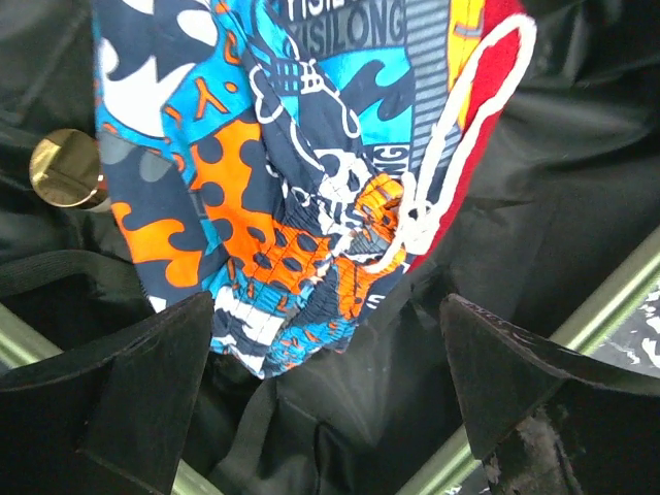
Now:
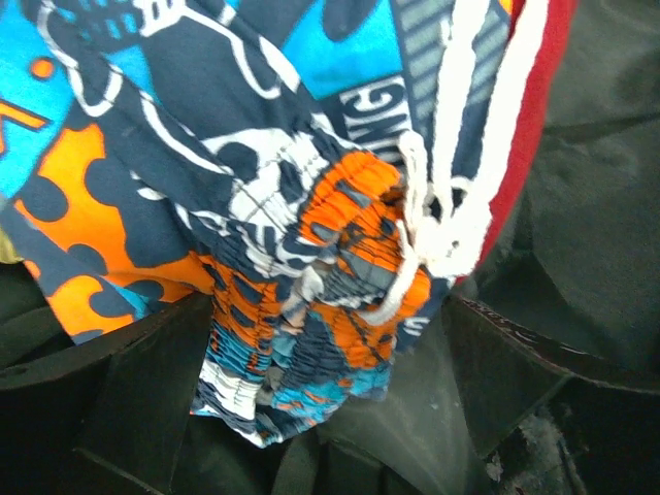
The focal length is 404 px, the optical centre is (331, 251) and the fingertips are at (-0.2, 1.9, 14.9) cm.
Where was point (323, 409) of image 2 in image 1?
[308, 349]
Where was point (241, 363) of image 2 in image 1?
[272, 304]
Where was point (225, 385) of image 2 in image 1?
[255, 319]
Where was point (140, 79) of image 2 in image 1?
[292, 112]
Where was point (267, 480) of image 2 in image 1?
[232, 415]
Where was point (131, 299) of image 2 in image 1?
[211, 238]
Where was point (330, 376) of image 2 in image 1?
[327, 318]
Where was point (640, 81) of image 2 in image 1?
[518, 182]
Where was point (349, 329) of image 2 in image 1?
[350, 280]
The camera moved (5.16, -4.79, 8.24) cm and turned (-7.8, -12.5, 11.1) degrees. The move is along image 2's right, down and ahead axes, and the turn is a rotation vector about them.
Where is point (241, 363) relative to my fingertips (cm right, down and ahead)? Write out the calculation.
Same point in image 1: (272, 304)
Lens distortion: small
Without the rotation = (272, 304) rotated by (7.8, 12.5, -11.1) degrees = (366, 250)
Parallax in x = 366 - 241 = 125 px
Pixels from centre = 366 - 331 = 35 px
Depth = (focal length * move right - pixels from centre * move ahead) / parallax = (404 * 5.16 - 35 * 8.24) / 125 = (2084.64 - 288.4) / 125 = 1796.24 / 125 = 14.4 cm
Right of the camera = (x - centre x) * depth / focal length = (241 - 331) * 14.4 / 404 = -3.2 cm
Down from the camera = (y - centre y) * depth / focal length = (363 - 251) * 14.4 / 404 = 4.0 cm
From the fingertips = (right, down, depth) - fingertips = (-3.2, 4.0, 14.4) - (-0.2, 1.9, 14.9) = (-3.0, 2.1, -0.5) cm
Between the fingers? maybe
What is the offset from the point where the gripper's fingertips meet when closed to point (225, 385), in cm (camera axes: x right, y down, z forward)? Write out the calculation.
Same point in image 1: (255, 319)
Lens distortion: small
Without the rotation = (255, 319) rotated by (7.8, 12.5, -11.1) degrees = (353, 267)
Parallax in x = 353 - 225 = 128 px
Pixels from centre = 353 - 331 = 22 px
Depth = (focal length * move right - pixels from centre * move ahead) / parallax = (404 * 5.16 - 22 * 8.24) / 128 = (2084.64 - 181.28) / 128 = 1903.36 / 128 = 14.9 cm
Right of the camera = (x - centre x) * depth / focal length = (225 - 331) * 14.9 / 404 = -3.9 cm
Down from the camera = (y - centre y) * depth / focal length = (385 - 251) * 14.9 / 404 = 4.9 cm
From the fingertips = (right, down, depth) - fingertips = (-3.9, 4.9, 14.9) - (-0.2, 1.9, 14.9) = (-3.7, 3.0, 0.0) cm
Between the fingers? no
